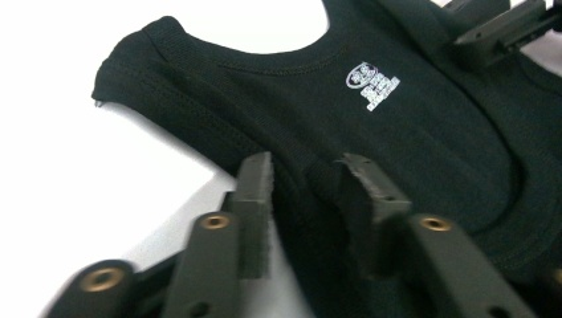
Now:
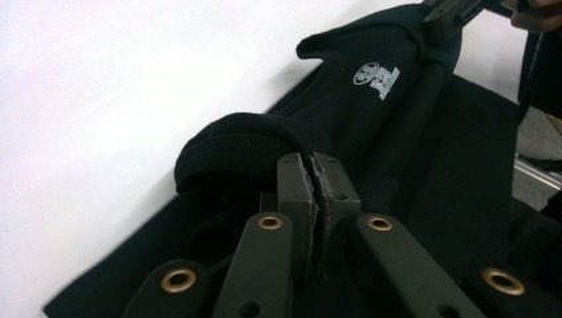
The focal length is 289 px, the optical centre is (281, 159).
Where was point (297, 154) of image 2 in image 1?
moved
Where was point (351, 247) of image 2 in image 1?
on the gripper
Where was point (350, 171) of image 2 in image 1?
moved
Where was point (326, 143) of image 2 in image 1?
moved
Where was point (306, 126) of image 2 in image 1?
moved
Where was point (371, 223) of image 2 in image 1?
on the gripper
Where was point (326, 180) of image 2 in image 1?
on the gripper
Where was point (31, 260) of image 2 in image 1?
out of view
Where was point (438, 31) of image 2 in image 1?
moved
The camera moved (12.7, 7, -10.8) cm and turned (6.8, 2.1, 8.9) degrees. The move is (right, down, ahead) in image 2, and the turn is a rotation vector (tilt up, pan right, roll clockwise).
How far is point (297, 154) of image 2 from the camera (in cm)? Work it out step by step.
Same point in image 1: it moved, so can't triangulate
Estimated depth ≈ 11.8 cm
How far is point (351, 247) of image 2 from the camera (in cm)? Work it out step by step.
Same point in image 1: it moves with the camera, so can't triangulate
Estimated depth ≈ 7.7 cm
